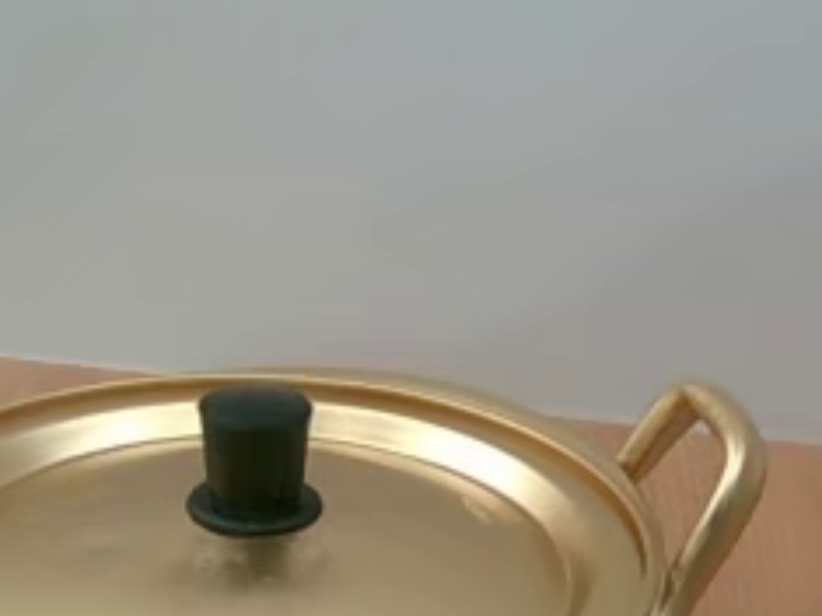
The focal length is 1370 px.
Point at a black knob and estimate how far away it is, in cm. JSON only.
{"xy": [253, 460], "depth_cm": 27.9}
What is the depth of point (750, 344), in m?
0.488
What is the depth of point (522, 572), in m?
0.284
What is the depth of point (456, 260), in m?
0.479
